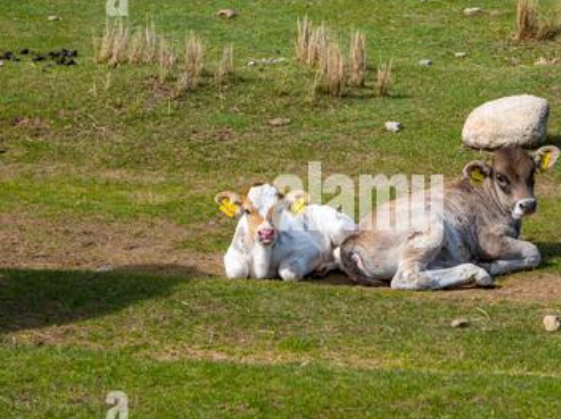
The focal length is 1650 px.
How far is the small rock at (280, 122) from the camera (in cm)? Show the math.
Edge pixels: (268, 122), (291, 121)
Actual span ≈ 32.0 cm
Span in the image = sqrt((291 - 268)^2 + (122 - 121)^2) = 23 px
Distance = focal length * actual span / span in the image = 1650 * 32.0 / 23 = 2295.7 cm
